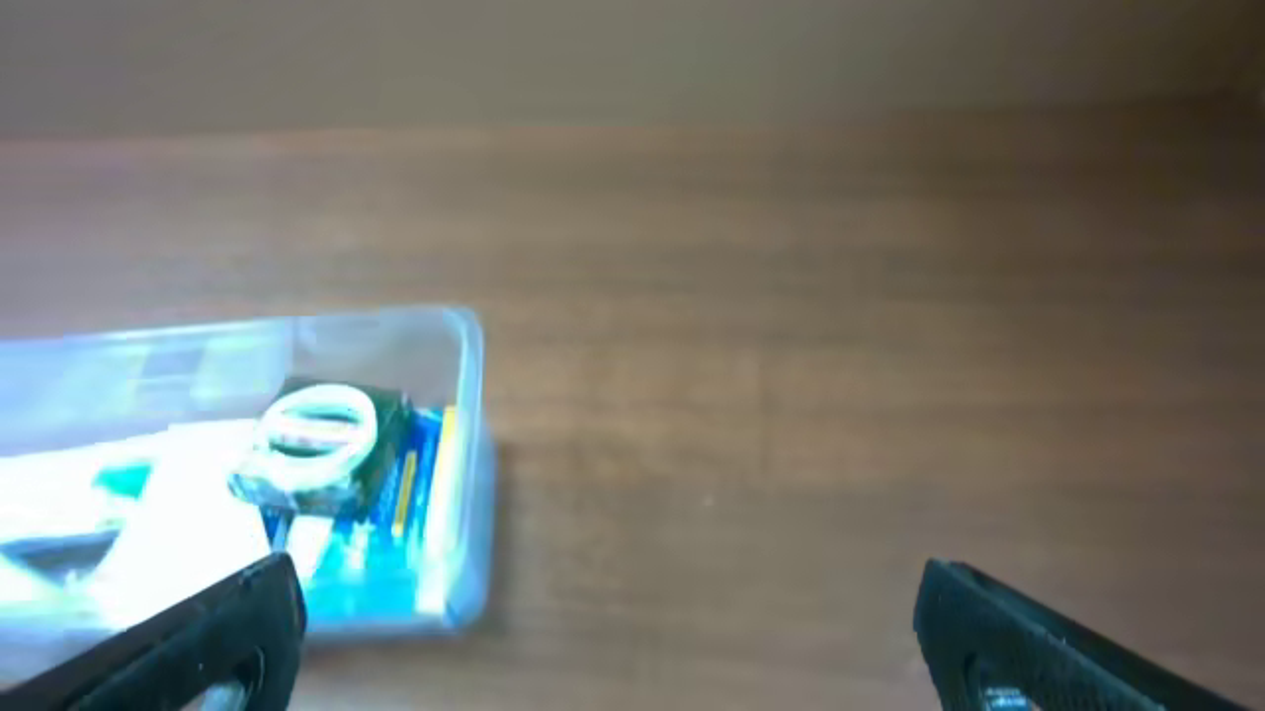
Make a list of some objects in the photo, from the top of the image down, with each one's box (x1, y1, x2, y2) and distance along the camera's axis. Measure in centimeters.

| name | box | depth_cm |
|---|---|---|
| clear plastic container | [0, 306, 494, 685] | 34.7 |
| white tape roll | [247, 383, 378, 494] | 31.0 |
| white paper | [85, 421, 269, 628] | 30.0 |

